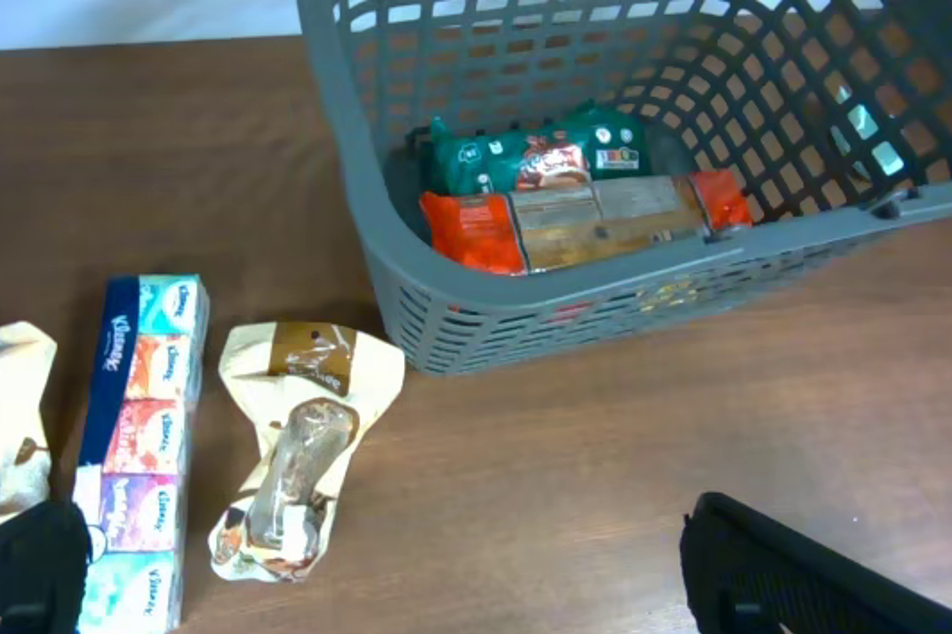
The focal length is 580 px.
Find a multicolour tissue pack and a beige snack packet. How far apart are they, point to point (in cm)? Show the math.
Multicolour tissue pack: at (149, 346), depth ≈ 45.0 cm
Beige snack packet: at (314, 375), depth ≈ 46.6 cm
Difference across the image ≈ 12.8 cm
Depth difference = 46.6 - 45.0 = 1.6 cm
Straight-line distance = √(difference across the image² + depth difference²) = √(12.8² + 1.6²) = 12.9 cm
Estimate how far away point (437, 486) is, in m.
0.488
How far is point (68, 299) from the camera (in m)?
0.520
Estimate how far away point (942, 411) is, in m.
0.561
